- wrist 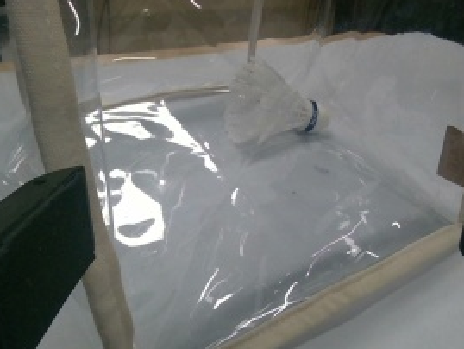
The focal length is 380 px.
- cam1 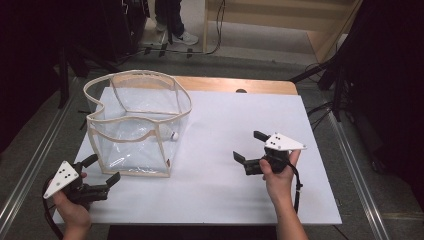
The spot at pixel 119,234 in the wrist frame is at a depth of 8.1 inches.
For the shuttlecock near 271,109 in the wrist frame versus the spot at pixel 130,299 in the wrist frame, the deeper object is the shuttlecock near 271,109 in the wrist frame.
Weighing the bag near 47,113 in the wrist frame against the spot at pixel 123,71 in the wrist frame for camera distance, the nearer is the bag near 47,113 in the wrist frame.
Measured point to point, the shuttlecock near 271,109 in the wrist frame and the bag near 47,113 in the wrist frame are 11.3 inches apart.
